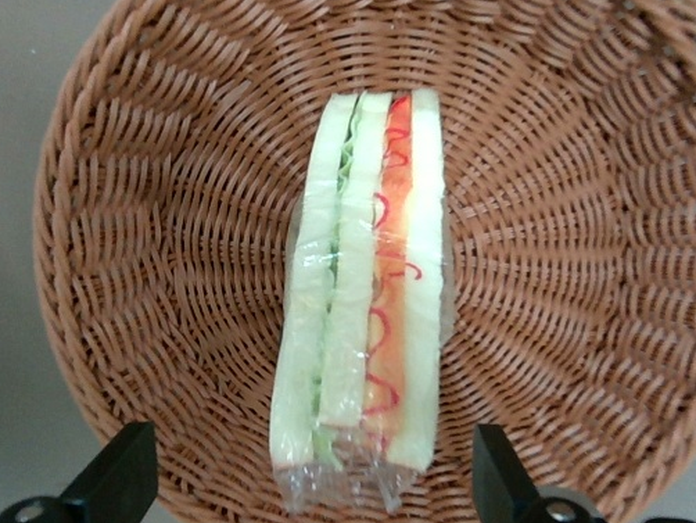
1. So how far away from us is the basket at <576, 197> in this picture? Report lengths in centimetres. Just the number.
24.0
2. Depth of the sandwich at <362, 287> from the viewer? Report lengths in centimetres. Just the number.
16.8
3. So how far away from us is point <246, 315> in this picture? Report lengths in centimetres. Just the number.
26.2
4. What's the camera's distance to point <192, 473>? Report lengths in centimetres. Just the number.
24.8
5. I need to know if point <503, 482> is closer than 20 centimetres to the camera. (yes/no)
Yes
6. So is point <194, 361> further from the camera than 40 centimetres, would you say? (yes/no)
No
